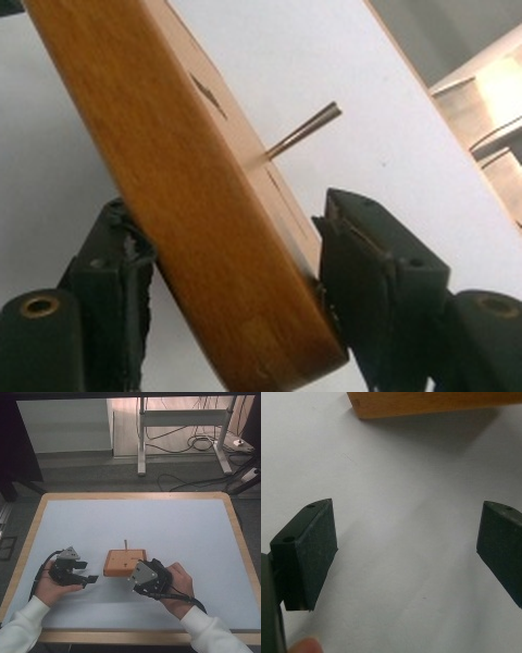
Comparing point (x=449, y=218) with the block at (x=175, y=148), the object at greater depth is point (x=449, y=218).
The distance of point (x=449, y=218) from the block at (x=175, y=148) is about 0.33 meters.
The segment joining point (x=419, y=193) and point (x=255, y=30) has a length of 0.17 meters.
